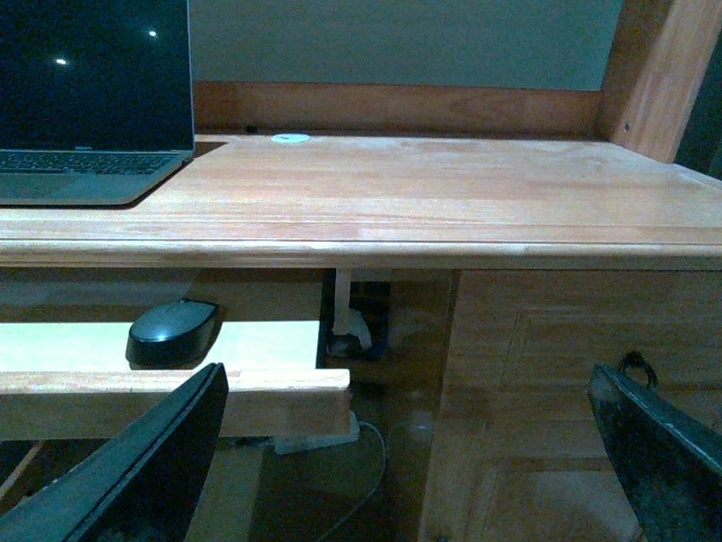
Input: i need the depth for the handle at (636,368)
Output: 44.8 cm
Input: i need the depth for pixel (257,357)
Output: 35.6 cm
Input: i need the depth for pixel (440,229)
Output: 40.5 cm
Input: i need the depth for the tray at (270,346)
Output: 36.8 cm
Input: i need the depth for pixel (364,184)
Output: 52.2 cm
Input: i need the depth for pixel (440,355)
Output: 46.3 cm
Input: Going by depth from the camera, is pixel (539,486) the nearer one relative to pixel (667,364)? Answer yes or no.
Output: no
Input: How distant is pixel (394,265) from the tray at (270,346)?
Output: 12.3 cm
